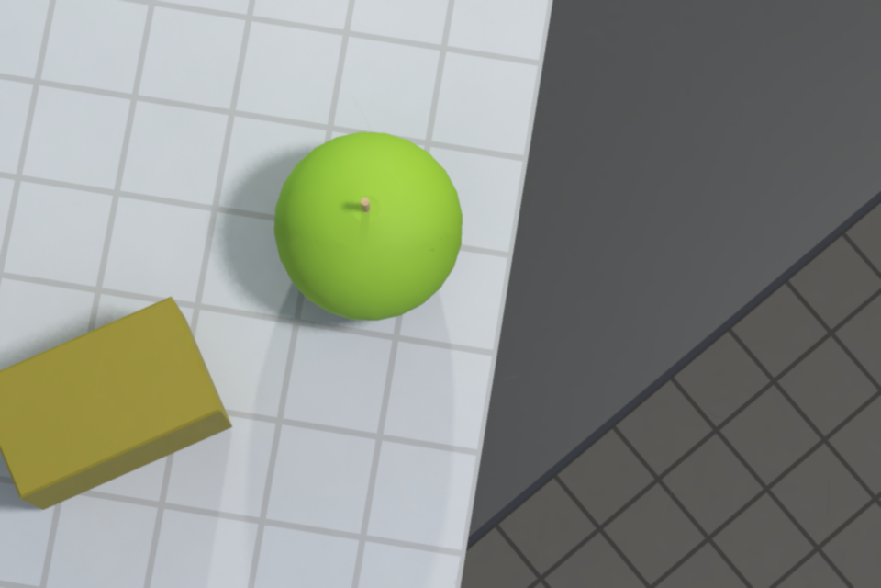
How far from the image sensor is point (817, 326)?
1650 mm

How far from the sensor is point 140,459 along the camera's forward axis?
2.484 ft

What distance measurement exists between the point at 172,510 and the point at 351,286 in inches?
3.94

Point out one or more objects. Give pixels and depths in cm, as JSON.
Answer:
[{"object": "box", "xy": [105, 405], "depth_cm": 73.1}]

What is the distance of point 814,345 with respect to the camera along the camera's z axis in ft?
5.405

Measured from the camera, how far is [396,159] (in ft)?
2.426

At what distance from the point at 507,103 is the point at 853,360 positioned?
2.946 ft

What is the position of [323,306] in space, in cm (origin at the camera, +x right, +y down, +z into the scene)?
(-3.7, 0.4, 75.1)

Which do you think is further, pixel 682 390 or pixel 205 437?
pixel 682 390

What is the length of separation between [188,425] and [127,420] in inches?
0.74

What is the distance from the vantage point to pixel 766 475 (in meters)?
1.632

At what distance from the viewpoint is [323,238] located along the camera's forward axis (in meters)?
0.733

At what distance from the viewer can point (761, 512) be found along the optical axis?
1.628m

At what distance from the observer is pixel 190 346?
734 mm

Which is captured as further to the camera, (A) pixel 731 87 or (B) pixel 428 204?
(A) pixel 731 87

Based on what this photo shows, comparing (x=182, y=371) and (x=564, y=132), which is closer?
(x=182, y=371)

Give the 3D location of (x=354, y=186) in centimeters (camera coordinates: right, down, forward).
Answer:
(-2.6, -3.3, 73.3)

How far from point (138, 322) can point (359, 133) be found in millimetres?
92
